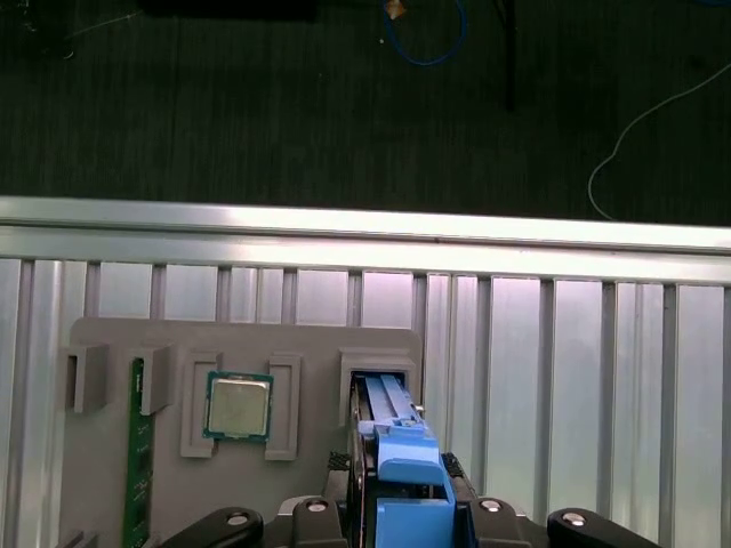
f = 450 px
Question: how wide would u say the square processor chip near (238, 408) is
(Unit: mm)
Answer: 35 millimeters

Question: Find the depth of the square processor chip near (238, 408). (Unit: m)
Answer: 0.249 meters

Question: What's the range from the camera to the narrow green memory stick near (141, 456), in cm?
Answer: 24.5 centimeters

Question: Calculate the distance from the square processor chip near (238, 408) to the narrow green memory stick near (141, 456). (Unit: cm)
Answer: 5.8 centimeters

